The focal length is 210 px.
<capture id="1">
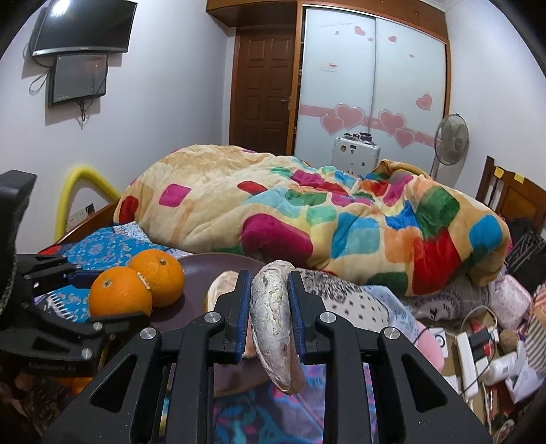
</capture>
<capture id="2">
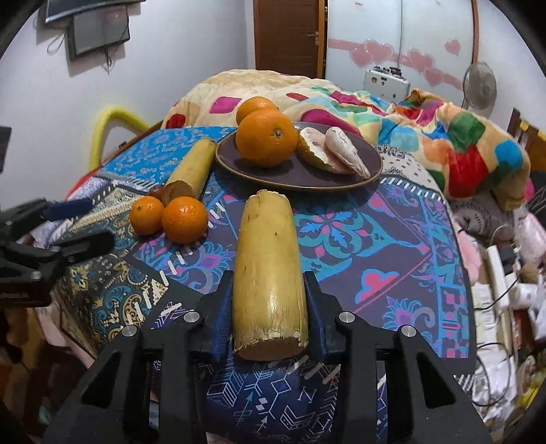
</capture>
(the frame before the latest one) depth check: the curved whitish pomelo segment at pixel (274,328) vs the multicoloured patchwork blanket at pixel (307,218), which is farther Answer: the multicoloured patchwork blanket
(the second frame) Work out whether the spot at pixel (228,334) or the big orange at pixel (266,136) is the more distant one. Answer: the big orange at pixel (266,136)
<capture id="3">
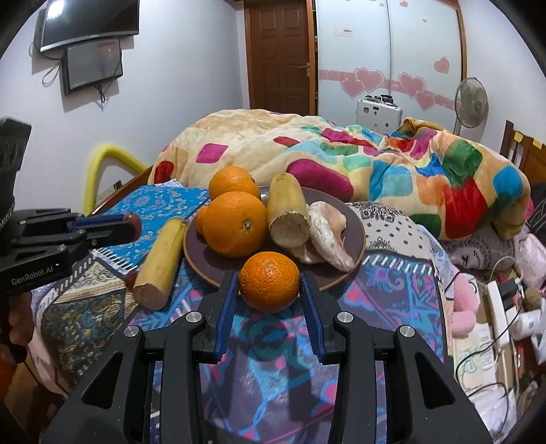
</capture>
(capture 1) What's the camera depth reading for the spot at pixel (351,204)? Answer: approx. 555 mm
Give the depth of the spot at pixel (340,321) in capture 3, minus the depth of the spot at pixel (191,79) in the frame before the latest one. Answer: -1365 mm
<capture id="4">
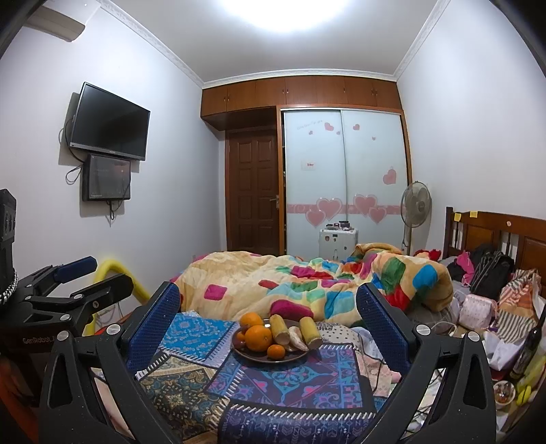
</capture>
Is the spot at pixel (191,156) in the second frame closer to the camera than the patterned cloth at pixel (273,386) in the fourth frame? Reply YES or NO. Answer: YES
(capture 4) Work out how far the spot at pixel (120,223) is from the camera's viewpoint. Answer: approx. 1291 mm
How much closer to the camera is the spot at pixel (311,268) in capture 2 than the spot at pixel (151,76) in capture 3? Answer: 943 mm
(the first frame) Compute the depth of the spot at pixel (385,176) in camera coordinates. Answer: approx. 889 mm
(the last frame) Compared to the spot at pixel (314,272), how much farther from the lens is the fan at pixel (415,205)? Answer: approx. 362 mm
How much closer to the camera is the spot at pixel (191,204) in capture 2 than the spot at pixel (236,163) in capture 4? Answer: 2883 mm
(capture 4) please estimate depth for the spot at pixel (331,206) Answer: approx. 2235 mm
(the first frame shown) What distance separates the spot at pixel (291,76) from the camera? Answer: approx. 2046 mm
